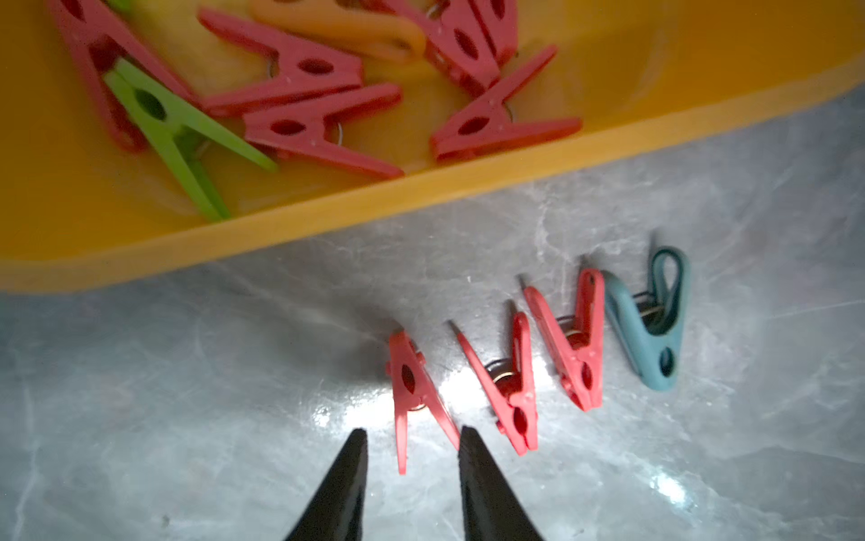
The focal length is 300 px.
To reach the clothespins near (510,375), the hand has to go right.
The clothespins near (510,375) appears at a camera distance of 13.3 centimetres.
